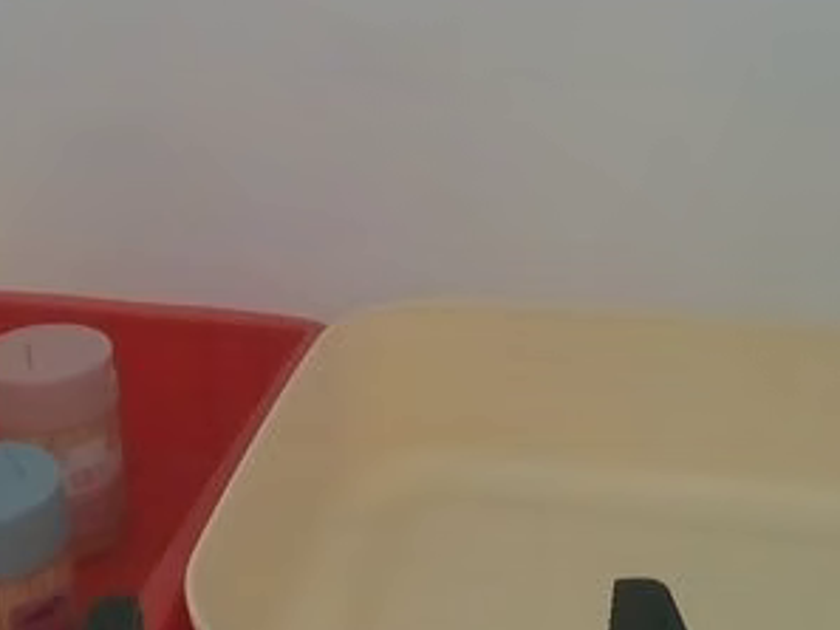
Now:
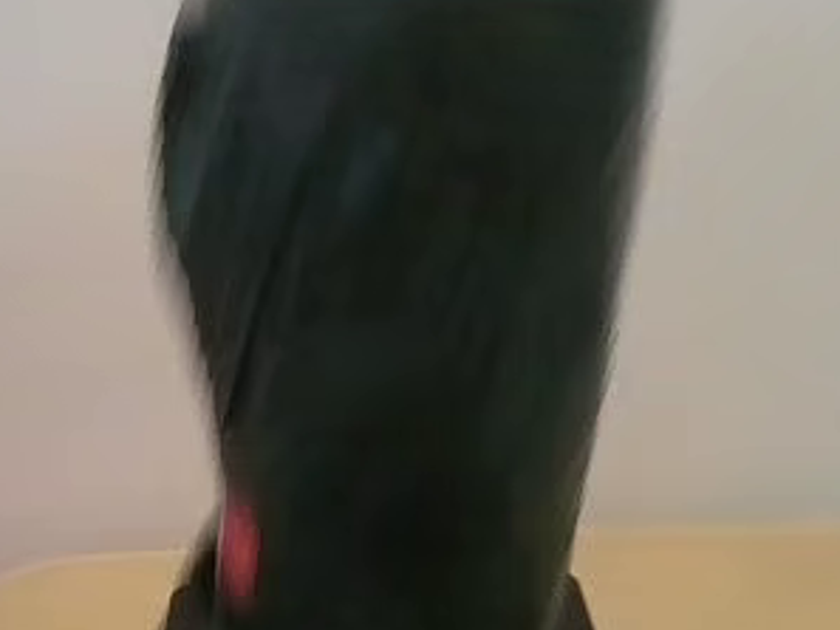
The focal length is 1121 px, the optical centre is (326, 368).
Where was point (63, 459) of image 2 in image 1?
[422, 238]
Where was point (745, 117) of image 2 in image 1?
out of view
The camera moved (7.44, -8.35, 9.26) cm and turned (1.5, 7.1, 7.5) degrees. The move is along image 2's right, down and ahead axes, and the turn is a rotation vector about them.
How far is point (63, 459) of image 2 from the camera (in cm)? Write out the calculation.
Same point in image 1: (422, 238)
Lens distortion: small
With the camera's turn undone = (422, 238) rotated by (-1.5, -7.1, -7.5) degrees = (267, 266)
Shift in x = 267 - 63 = 204 px
Pixels from centre = 267 - 326 = -59 px
Depth = (focal length × move right - pixels from centre × move ahead) / shift = (1121 × 7.44 - (-59) × 9.26) / 204 = (8340.24 - (-546.34)) / 204 = 8886.58 / 204 = 43.6 cm
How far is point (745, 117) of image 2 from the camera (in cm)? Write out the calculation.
Same point in image 1: out of view, so can't triangulate
Estimated depth ≈ 37.9 cm
